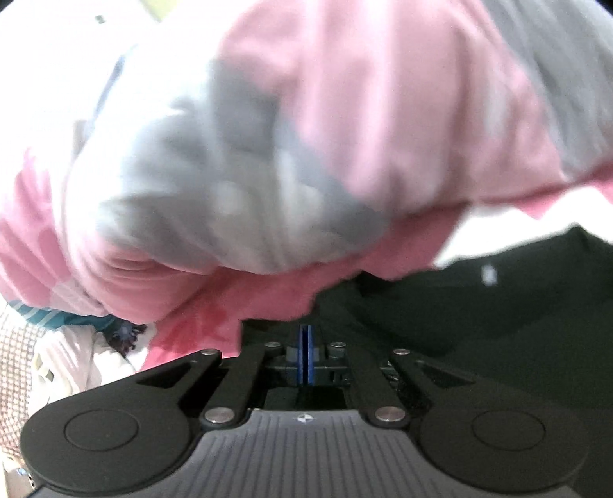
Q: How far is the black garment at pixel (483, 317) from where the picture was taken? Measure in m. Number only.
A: 0.17
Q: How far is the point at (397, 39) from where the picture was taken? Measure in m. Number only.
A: 0.13
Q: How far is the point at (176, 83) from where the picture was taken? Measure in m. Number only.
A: 0.13
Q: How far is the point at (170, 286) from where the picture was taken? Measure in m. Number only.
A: 0.27
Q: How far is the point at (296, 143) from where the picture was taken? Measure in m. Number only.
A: 0.16
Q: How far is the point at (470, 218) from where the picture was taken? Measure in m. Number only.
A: 0.22
